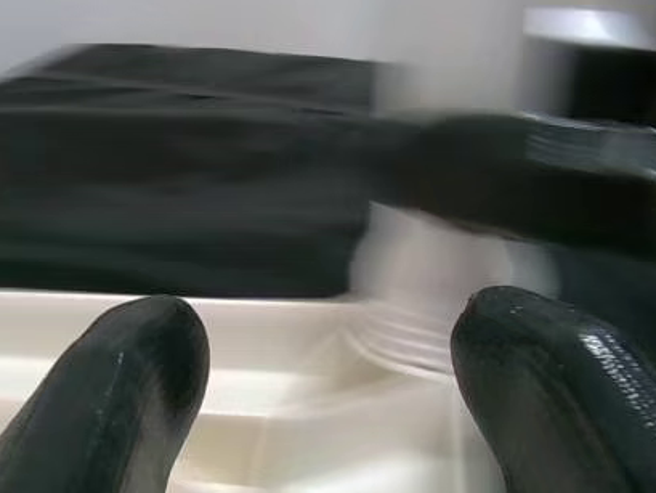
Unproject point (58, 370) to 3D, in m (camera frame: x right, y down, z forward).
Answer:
(-0.030, 0.014, 0.070)

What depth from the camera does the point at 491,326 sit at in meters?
0.09

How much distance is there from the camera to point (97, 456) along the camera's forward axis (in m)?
0.06

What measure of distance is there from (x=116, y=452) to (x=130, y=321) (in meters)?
0.03

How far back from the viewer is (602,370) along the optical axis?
0.228ft

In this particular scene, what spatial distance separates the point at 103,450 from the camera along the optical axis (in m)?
0.06

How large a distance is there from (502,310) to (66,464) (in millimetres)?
57

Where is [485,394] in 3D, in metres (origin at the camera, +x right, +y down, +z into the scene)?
(0.021, 0.020, 0.089)

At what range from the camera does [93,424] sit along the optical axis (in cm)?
6.1

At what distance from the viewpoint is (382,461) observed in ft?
0.63

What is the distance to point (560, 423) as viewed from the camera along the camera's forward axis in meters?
0.07

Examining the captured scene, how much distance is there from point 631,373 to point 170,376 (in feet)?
0.17

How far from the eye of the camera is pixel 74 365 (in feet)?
0.23

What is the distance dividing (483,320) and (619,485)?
0.03 metres

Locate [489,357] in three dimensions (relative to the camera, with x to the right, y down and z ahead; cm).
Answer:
(2.1, 1.5, 8.7)

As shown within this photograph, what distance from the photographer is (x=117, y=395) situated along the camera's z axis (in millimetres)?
65
